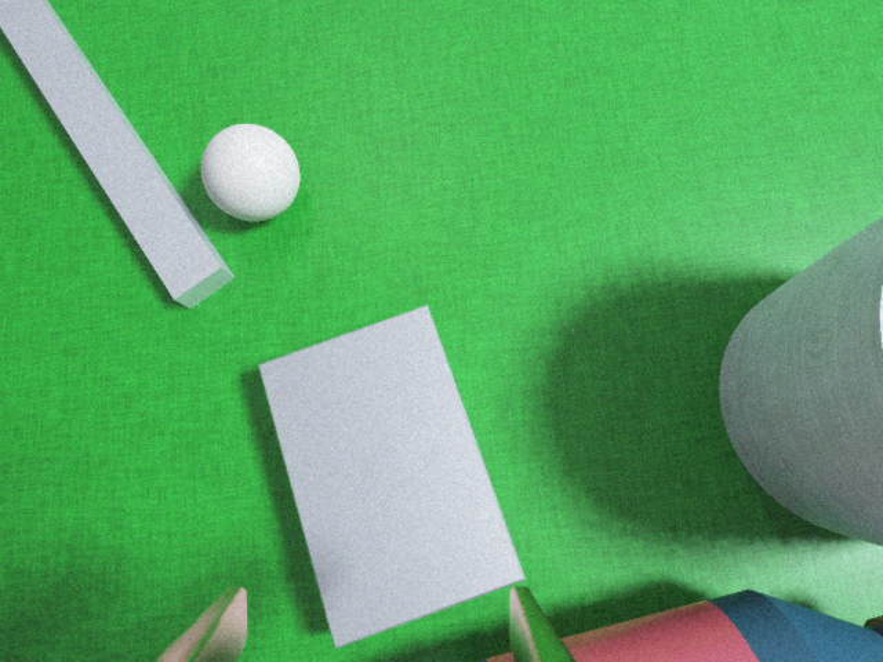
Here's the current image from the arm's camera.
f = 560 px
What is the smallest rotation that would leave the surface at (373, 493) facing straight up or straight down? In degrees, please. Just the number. 0
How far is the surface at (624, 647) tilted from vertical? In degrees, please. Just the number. 21
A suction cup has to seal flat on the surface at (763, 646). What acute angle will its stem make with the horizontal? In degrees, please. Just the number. 42
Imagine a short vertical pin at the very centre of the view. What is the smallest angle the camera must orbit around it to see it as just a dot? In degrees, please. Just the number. 14
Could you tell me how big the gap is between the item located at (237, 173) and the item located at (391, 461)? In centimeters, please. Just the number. 6.6
